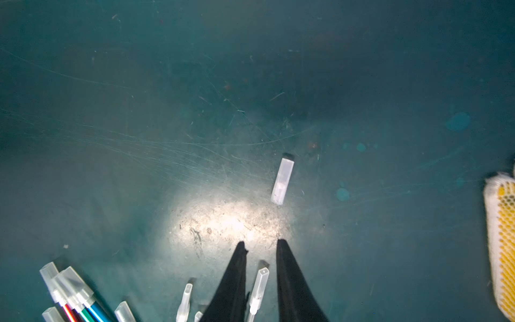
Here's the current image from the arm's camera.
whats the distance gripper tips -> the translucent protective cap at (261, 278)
about 12.3 centimeters
